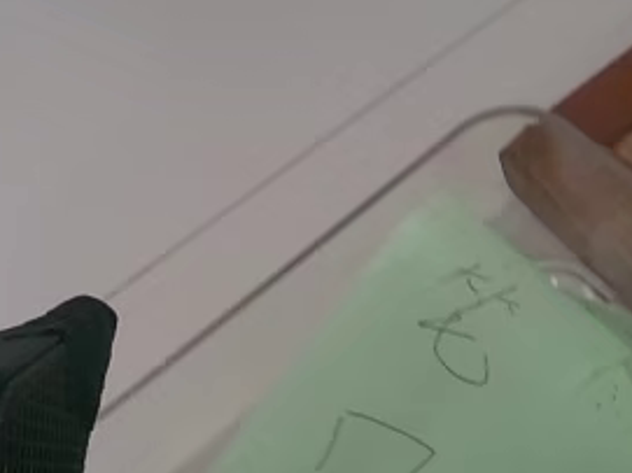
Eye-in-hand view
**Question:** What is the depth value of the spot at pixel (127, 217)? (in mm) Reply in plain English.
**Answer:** The depth at the spot at pixel (127, 217) is 285 millimetres.

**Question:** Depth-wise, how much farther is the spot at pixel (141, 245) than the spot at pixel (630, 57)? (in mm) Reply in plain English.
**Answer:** The distance from the camera to the spot at pixel (141, 245) exceeds that to the spot at pixel (630, 57) by 47 millimetres.

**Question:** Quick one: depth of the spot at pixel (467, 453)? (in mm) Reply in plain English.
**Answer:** The z-distance from the camera to the spot at pixel (467, 453) is 170 millimetres.

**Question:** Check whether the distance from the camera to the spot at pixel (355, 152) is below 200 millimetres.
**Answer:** Nope.

